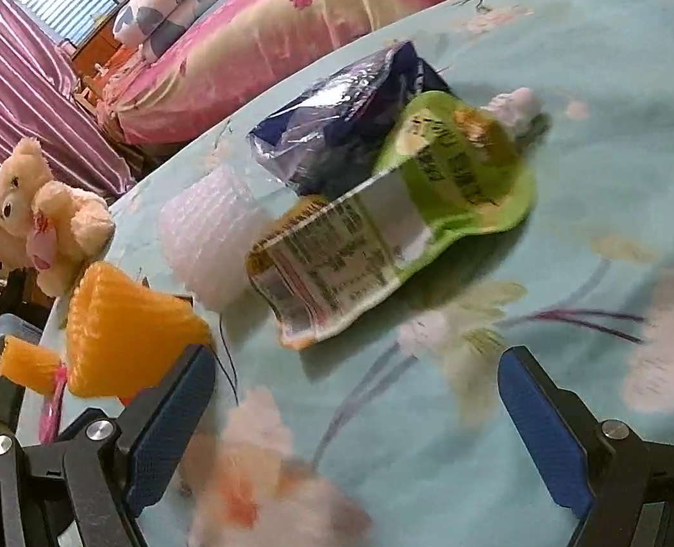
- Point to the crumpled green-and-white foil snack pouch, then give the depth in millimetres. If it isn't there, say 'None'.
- (397, 211), 133 mm
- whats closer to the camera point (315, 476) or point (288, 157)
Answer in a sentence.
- It's point (315, 476).
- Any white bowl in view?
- No
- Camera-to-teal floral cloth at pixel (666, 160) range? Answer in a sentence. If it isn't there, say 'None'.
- I'd estimate 95 mm.
